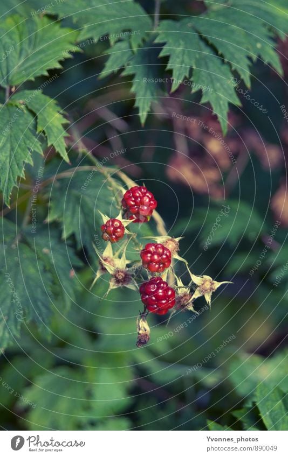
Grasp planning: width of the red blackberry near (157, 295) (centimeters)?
1.4 centimeters.
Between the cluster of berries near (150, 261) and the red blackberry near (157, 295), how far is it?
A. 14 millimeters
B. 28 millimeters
A
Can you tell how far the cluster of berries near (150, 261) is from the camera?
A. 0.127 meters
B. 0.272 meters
B
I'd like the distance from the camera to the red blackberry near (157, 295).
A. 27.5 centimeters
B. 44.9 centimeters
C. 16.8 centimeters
A
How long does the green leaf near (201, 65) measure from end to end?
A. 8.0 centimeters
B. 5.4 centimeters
B
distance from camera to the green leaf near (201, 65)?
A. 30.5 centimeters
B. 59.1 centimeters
A
